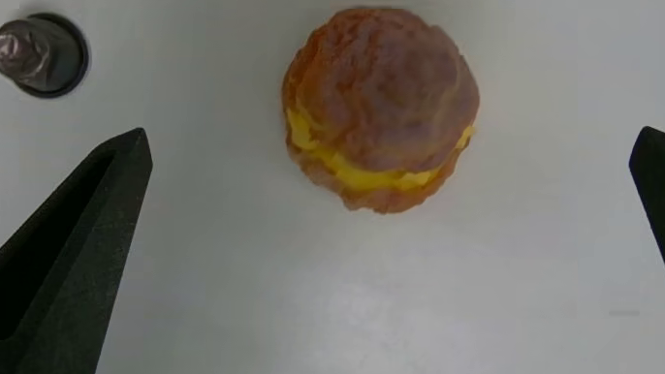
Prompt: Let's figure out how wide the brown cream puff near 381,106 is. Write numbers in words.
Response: Seven centimetres.

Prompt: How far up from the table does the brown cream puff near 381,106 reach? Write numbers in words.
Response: Six centimetres.

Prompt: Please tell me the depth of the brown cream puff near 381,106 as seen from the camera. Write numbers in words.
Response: Twenty-one centimetres.

